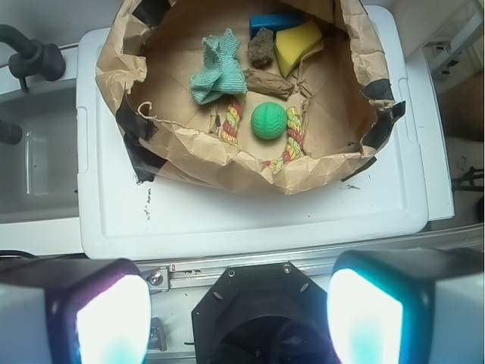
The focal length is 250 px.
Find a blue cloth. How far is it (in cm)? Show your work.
Location: (221, 76)
Endpoints: (210, 35), (220, 96)
Size in pixels = √((220 − 210)² + (96 − 35)²) = 62 px
Physical size ≈ 6.2 cm
Distance from the camera = focal length × physical size ÷ size in pixels = 250 × 6.2 ÷ 62 = 25.0 cm
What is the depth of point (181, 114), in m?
0.296
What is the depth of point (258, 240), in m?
0.280
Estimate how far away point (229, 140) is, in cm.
27.7
